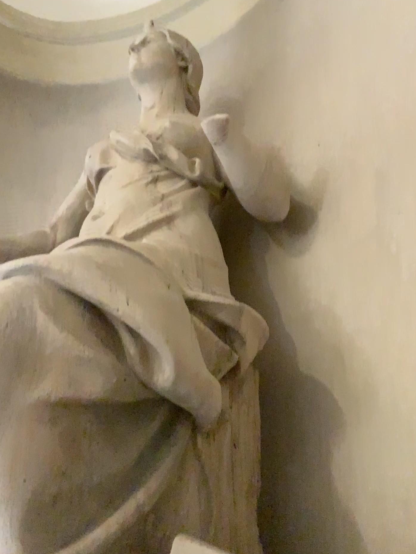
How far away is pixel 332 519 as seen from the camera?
1563 millimetres

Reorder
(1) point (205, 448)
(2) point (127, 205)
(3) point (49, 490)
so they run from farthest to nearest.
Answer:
(2) point (127, 205)
(1) point (205, 448)
(3) point (49, 490)

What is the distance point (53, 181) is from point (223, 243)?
147cm

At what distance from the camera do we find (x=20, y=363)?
101 cm

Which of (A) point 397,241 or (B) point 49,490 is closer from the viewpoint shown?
(B) point 49,490

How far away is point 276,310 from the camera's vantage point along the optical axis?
2.07m

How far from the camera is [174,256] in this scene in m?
1.54

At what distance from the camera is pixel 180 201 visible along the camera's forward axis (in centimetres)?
188

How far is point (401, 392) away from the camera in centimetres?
146

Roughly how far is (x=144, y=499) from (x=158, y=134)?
1465 mm

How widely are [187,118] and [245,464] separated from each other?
146 centimetres

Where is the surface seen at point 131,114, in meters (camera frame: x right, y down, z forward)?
(-0.56, -1.20, 3.51)

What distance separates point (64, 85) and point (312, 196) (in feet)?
8.16

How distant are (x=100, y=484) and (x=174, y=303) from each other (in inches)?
19.2

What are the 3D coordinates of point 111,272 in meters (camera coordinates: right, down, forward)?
(-0.25, -0.01, 1.23)

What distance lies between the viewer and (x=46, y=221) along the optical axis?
3.07 meters

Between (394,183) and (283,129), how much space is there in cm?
91

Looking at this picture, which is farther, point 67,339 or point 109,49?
point 109,49

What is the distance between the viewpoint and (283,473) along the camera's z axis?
1.78m

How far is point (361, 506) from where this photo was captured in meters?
1.49

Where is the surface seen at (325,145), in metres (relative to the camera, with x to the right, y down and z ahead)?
(0.53, -0.59, 2.13)

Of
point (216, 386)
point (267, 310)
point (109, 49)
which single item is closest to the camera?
point (216, 386)

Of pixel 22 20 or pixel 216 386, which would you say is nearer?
pixel 216 386
